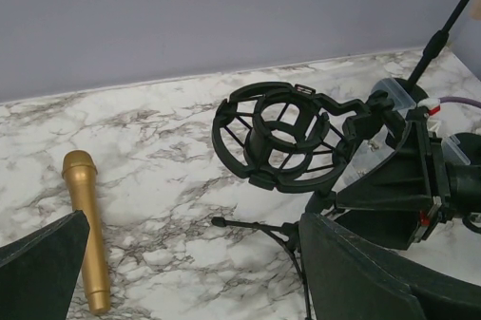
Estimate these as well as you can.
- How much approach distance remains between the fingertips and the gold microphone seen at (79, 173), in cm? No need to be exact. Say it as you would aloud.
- twenty-six centimetres
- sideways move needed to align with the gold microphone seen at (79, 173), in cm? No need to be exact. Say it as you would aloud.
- left by eighteen centimetres
